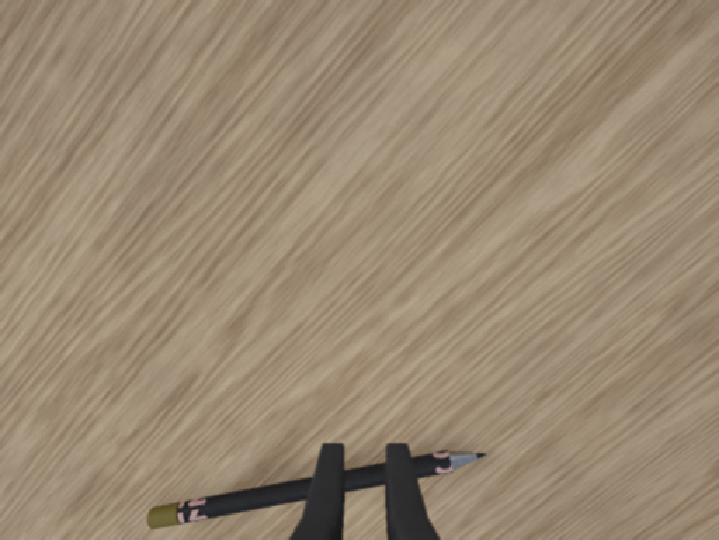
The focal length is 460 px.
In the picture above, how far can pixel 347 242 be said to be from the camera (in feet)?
0.518

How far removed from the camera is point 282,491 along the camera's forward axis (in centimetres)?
18.1

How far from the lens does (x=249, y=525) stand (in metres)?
0.195

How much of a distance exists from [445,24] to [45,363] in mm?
182

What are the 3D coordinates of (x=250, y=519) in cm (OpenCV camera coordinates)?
(-4.6, 10.5, 19.4)

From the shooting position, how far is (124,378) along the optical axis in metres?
0.174

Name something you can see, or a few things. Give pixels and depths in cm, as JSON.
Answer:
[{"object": "pen", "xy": [295, 490], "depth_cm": 18.1}]

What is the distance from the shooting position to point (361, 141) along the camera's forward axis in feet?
0.484

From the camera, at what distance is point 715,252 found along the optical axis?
0.159 m

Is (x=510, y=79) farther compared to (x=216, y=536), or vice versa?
(x=216, y=536)

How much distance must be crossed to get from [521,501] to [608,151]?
141 millimetres

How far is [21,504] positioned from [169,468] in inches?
2.58

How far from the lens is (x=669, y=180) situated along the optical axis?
0.498 ft

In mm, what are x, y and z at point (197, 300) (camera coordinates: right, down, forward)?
(-58, 11, 164)

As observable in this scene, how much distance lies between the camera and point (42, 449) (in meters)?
0.183

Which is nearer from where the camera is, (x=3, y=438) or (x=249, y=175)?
(x=249, y=175)

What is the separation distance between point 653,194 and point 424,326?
0.289ft
